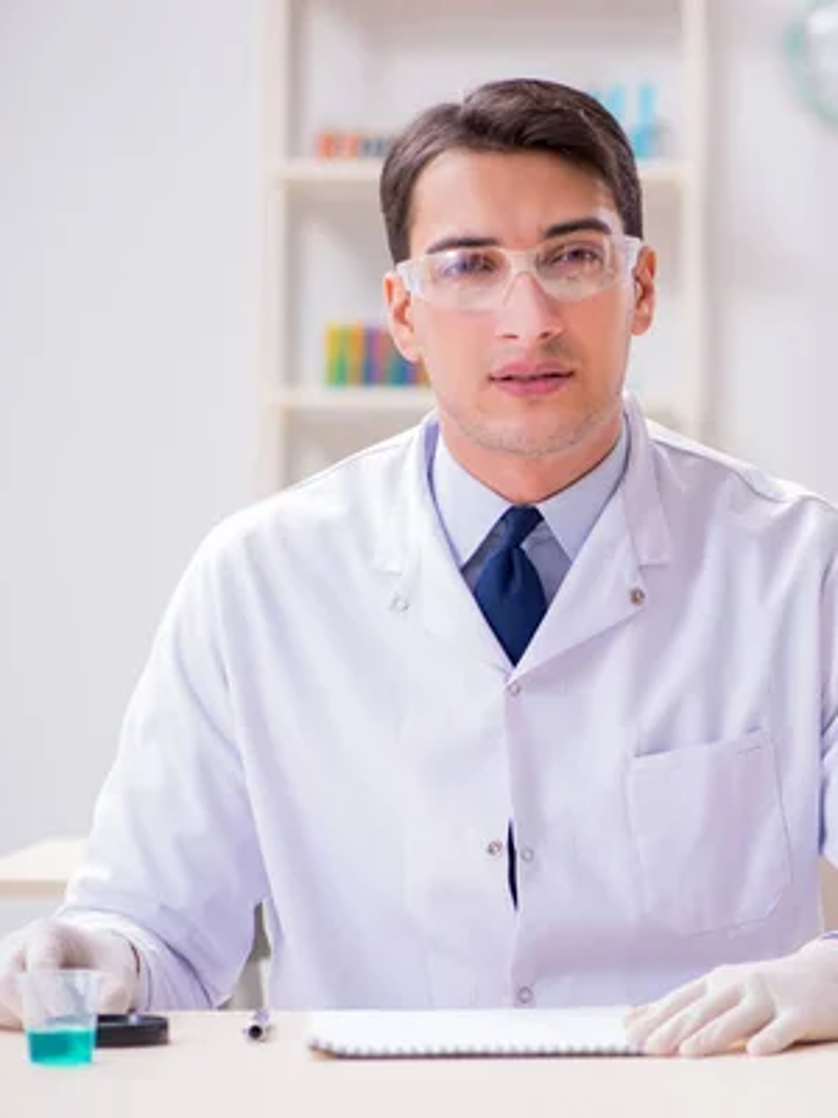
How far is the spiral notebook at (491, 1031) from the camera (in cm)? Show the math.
Opposite edges: (307, 1035), (629, 1031)
Real span ≈ 19.5 cm
Span in pixels = √((629 − 307)² + (1035 − 1031)²) = 322 px
Focal length ≈ 3520 px
Distance = focal length × real span / span in pixels = 3520 × 19.5 / 322 = 213.2 cm
